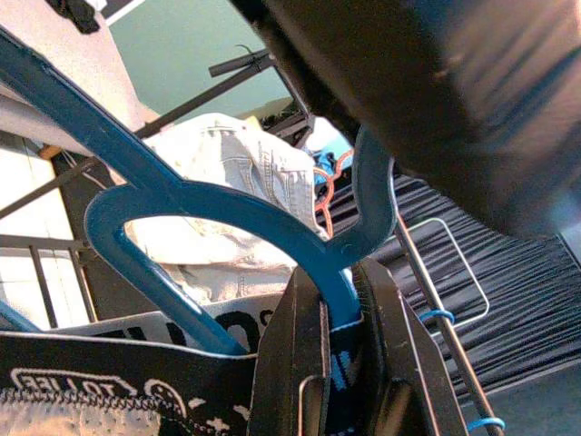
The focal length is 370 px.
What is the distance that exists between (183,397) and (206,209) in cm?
5.4

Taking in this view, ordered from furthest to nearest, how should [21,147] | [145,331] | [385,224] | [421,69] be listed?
1. [21,147]
2. [145,331]
3. [385,224]
4. [421,69]

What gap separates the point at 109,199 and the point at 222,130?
43.4 centimetres

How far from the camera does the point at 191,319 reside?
0.092 metres

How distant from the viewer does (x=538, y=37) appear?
0.225 ft

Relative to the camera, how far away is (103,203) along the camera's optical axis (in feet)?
0.242

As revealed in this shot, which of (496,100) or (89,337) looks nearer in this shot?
(496,100)

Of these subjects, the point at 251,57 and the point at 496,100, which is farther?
the point at 251,57

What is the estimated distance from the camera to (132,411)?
103 millimetres

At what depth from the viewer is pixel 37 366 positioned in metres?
0.109

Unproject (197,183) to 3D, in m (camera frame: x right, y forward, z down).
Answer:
(-0.019, 0.075, -0.006)

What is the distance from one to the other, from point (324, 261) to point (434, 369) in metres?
0.029

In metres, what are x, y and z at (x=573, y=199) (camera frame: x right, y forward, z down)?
(0.062, 0.079, -0.003)

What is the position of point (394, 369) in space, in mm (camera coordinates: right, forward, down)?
(18, 64, 27)

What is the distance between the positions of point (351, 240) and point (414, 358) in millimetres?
25

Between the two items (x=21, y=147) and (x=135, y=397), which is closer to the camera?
(x=135, y=397)

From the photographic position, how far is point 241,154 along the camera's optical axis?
1.612 feet

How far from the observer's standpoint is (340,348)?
0.076 metres

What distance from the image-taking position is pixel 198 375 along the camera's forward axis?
9.3 centimetres

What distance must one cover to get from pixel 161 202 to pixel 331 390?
0.172 feet

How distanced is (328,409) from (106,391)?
0.228 ft

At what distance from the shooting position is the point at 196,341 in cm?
9.4

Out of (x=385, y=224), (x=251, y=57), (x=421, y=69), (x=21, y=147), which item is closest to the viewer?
(x=421, y=69)
